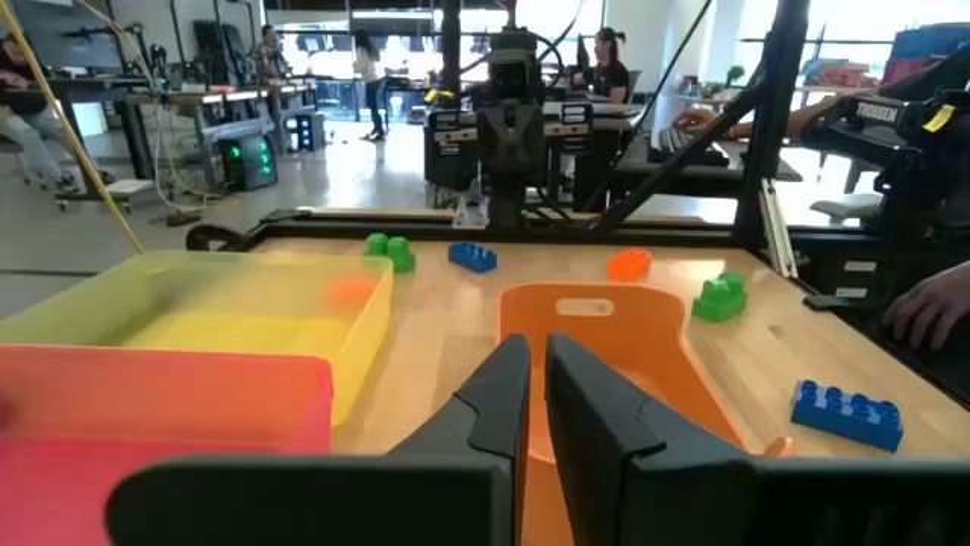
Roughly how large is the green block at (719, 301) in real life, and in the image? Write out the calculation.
True size ~ 4.7 cm
Edge pixels: (719, 276), (719, 320)
Apparent size = 320 - 276 = 44 px
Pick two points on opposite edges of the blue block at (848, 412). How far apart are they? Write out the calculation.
True size ~ 3.2 cm
Edge pixels: (841, 435), (854, 394)
Apparent size = sqrt((854 - 841)**2 + (435 - 394)**2) = 43 px
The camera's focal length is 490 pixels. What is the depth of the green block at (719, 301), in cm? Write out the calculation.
Depth = focal length * true size / apparent size = 490 * 4.7 / 44 = 52.3 cm
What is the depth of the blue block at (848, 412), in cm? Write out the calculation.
Depth = focal length * true size / apparent size = 490 * 3.2 / 43 = 36.5 cm
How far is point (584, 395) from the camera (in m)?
0.076
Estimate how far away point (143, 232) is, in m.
3.390
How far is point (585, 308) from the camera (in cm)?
40.7
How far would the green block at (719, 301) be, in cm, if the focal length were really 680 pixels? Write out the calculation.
Depth = focal length * true size / apparent size = 680 * 4.7 / 44 = 72.6 cm
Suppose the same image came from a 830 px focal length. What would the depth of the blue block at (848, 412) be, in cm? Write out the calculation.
Depth = focal length * true size / apparent size = 830 * 3.2 / 43 = 61.8 cm
